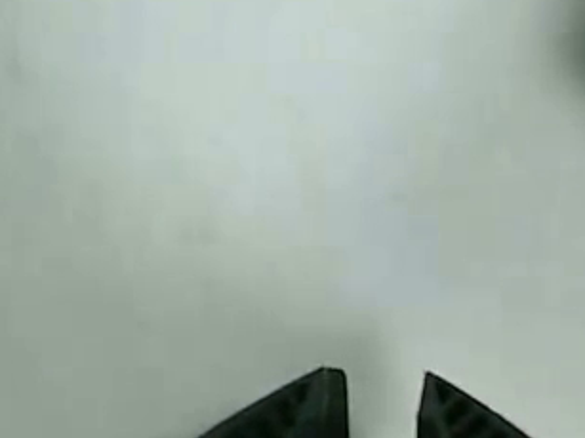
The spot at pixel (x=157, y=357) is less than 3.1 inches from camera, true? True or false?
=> False
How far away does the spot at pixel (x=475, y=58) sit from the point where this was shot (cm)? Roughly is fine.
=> About 14 centimetres
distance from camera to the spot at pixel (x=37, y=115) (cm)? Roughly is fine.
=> About 14 centimetres
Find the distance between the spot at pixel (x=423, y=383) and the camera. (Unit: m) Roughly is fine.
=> About 0.12 metres
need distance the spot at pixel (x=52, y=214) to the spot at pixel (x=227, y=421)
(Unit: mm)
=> About 47 millimetres
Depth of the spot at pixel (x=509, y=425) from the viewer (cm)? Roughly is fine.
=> About 11 centimetres
